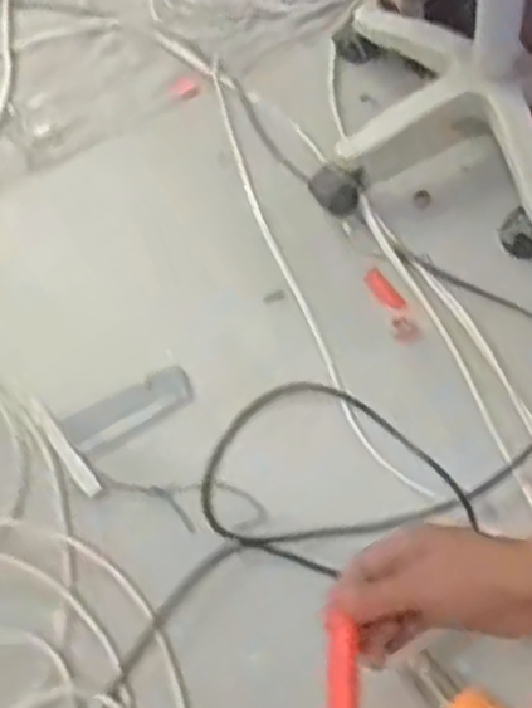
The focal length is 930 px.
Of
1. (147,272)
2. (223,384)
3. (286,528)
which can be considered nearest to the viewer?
(286,528)

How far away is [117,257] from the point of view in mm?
1149

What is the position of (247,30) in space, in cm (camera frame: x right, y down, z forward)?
(-2.6, -46.7, 134.9)

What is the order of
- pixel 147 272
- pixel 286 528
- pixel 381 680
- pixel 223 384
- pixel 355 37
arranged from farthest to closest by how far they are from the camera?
pixel 355 37
pixel 147 272
pixel 223 384
pixel 286 528
pixel 381 680

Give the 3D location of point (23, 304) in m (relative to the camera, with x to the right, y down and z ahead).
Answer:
(-0.280, -0.058, 1.127)

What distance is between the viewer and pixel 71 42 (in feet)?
4.708

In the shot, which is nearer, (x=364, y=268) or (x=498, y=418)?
(x=498, y=418)

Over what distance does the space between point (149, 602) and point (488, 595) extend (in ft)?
1.397

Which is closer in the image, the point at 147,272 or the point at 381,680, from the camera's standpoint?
the point at 381,680

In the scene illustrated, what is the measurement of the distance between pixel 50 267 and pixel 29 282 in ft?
0.103

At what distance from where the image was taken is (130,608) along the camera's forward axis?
898 mm

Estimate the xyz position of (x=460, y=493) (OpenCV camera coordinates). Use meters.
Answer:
(0.192, 0.137, 0.904)

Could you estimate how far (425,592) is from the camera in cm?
58.1

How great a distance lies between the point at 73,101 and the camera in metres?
1.364

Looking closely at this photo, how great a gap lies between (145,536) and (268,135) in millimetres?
558

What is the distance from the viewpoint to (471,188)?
1.131m

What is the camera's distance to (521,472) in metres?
0.905

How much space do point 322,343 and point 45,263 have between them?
1.209 ft

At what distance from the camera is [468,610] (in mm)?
566

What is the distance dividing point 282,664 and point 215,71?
0.813 metres

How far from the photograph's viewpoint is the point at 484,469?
91.2cm

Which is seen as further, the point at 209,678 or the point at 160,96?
the point at 160,96

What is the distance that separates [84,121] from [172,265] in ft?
1.100
